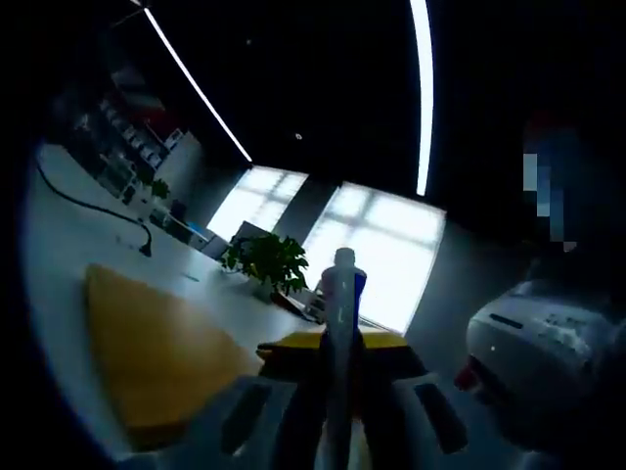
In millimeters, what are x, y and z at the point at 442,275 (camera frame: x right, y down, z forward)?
(1413, 446, 2368)

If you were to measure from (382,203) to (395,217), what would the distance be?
33.2 centimetres

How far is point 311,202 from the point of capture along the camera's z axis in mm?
3412

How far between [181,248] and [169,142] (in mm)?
4310

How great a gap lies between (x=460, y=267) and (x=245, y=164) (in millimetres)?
4945

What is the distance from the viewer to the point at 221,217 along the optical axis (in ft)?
12.848

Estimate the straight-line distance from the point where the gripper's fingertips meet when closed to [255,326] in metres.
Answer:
0.458

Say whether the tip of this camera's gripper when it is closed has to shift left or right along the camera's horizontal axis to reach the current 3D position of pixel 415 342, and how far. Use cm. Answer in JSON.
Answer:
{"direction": "right", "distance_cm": 98.3}

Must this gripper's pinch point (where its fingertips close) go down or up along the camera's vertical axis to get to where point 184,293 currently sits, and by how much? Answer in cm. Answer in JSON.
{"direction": "down", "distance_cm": 6.7}

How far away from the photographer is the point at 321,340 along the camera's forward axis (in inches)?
3.79

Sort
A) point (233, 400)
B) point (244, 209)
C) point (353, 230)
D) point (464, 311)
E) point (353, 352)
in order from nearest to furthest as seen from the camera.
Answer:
point (233, 400) → point (353, 352) → point (464, 311) → point (353, 230) → point (244, 209)

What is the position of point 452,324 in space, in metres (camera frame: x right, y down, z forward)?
(1.447, 1.013, 2.048)

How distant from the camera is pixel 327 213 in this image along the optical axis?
3297mm

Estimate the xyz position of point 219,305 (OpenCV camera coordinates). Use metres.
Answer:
(-0.298, 0.170, 0.461)

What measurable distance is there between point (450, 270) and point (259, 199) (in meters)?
3.528

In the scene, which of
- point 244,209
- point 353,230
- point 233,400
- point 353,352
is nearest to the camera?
point 233,400

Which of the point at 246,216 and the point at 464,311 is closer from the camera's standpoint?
the point at 464,311

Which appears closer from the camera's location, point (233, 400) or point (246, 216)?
point (233, 400)

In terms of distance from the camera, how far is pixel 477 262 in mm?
2269

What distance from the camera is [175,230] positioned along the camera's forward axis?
2478mm

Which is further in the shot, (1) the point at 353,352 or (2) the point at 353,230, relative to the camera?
(2) the point at 353,230

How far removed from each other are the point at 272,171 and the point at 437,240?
3.475 meters

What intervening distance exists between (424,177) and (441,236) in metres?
0.901

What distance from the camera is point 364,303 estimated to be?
251.6cm

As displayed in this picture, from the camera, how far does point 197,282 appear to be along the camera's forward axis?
1.661ft

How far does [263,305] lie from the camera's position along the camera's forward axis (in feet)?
2.742

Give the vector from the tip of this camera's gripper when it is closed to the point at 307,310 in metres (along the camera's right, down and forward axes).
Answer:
(-0.173, 0.427, 1.221)
